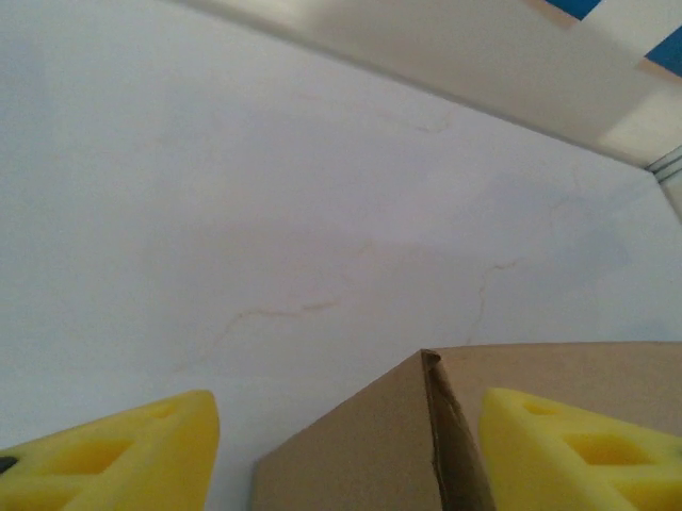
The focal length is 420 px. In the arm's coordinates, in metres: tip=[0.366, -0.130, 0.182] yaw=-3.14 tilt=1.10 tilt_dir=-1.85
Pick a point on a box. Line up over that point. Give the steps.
Box: at (396, 449)
Where the gripper would land: (200, 476)
Offset right in the image ≈ 0.030 m
Offset up in the image ≈ -0.003 m
Image right, in the arm's axes = (cos(yaw), sin(yaw)) = (cos(-3.14), sin(-3.14)) = (-1.000, -0.002)
Image up, in the arm's axes = (-sin(yaw), cos(yaw)) = (0.002, -1.000)
Move = offset right · image right + offset up · image up = 0.030 · (-1.000, -0.002) + (-0.003) · (0.002, -1.000) = (-0.030, 0.003) m
New position = tip + move = (0.366, -0.130) + (-0.030, 0.003) = (0.336, -0.127) m
Distance to move = √((-0.030)² + 0.003²) = 0.030 m
Already lined up (within 0.02 m)? 0.030 ≥ 0.02, so no
